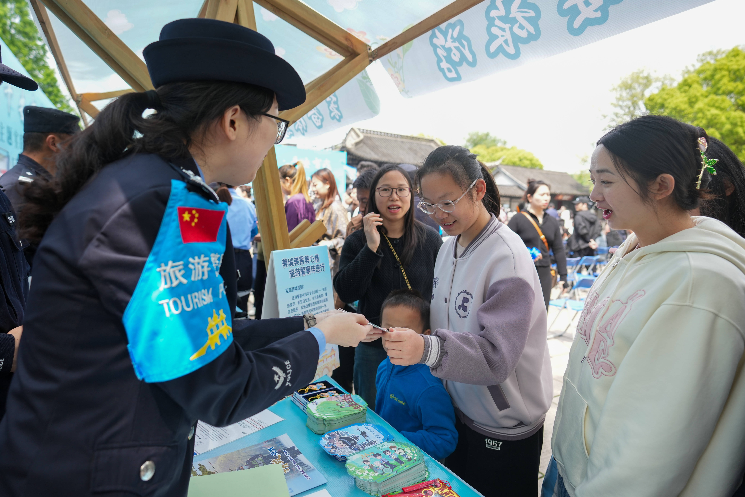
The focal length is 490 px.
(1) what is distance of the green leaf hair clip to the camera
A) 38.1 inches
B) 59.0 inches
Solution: A)
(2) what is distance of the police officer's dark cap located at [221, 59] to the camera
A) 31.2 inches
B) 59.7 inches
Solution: A)
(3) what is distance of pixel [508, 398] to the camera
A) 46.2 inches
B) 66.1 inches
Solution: A)
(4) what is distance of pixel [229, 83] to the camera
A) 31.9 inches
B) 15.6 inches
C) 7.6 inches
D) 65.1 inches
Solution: A)
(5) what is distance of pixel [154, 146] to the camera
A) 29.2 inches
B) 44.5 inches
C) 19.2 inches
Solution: A)
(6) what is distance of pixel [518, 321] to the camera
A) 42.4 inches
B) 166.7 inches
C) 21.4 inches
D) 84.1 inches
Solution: A)
